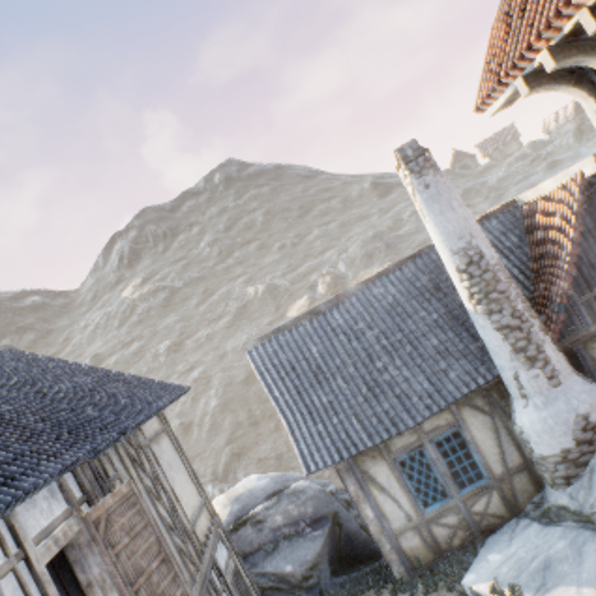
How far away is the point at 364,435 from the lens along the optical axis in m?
12.7

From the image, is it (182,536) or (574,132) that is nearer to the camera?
(182,536)

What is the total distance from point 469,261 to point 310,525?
7423 mm

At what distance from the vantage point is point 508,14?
572 centimetres

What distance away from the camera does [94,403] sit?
952 cm

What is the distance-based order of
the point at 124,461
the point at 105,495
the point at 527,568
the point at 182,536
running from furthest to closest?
1. the point at 527,568
2. the point at 182,536
3. the point at 124,461
4. the point at 105,495

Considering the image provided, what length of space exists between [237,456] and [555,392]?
3348 cm

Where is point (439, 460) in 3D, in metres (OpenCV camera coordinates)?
(2.93, 3.48, 13.14)

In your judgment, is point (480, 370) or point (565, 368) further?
point (480, 370)

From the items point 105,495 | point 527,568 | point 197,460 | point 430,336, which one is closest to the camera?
point 105,495

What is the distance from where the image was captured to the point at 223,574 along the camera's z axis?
11134 mm

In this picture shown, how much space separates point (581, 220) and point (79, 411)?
33.8ft

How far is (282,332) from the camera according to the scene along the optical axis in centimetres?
1512

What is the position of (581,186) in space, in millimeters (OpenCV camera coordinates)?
(5451, -2158, 12454)

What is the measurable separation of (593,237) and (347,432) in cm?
630

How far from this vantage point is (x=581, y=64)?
476 cm

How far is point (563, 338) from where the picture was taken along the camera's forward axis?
12585mm

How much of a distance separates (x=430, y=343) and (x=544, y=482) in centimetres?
368

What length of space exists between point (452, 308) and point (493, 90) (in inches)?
350

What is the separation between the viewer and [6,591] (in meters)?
4.86

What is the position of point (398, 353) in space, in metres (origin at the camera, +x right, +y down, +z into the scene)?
(2.19, 1.27, 13.91)

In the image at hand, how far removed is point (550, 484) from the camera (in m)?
12.4

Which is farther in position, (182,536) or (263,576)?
(263,576)
